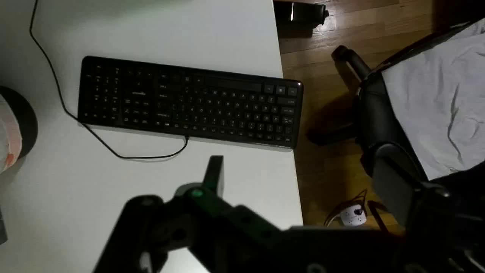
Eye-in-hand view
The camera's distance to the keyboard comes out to 0.549 m.
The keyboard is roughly 0.132 m across.
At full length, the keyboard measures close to 0.442 m.
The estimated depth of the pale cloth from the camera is 0.771 m.
